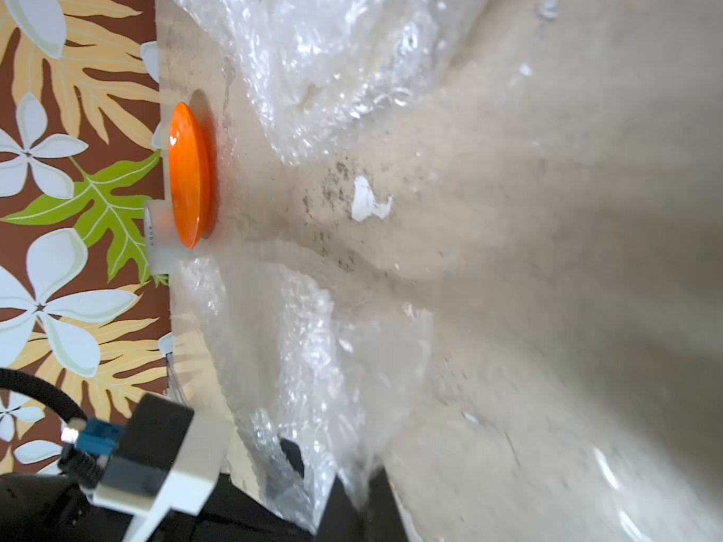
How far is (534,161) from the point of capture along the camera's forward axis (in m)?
0.110

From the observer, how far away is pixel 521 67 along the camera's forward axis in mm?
110

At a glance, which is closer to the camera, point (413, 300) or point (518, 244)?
point (518, 244)

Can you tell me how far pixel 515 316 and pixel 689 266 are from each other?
0.150ft

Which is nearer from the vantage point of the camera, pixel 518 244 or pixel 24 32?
pixel 518 244

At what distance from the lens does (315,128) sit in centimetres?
14.6

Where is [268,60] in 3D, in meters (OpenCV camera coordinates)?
(-0.033, -0.071, 0.127)

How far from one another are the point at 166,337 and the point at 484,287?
756 mm

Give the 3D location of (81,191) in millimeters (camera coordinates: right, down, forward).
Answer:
(-469, -124, 582)

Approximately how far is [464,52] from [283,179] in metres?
0.149

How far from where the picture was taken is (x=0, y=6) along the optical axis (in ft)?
1.578

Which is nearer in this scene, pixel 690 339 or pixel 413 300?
pixel 690 339

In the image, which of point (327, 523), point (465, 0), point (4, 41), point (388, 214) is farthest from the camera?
point (4, 41)

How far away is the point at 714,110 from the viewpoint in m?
0.079

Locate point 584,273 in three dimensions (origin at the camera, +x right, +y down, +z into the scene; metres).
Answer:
(0.063, 0.001, 0.101)

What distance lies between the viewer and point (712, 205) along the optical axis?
80 mm

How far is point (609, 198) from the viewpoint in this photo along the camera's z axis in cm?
9.5

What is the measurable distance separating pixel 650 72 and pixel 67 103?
731 mm

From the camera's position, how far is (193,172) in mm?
401

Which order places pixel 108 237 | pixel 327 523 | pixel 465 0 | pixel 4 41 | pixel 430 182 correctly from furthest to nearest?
1. pixel 108 237
2. pixel 4 41
3. pixel 430 182
4. pixel 465 0
5. pixel 327 523

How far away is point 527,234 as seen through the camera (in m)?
0.113

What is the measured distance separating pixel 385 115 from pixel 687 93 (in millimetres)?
83

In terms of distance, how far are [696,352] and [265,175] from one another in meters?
0.253
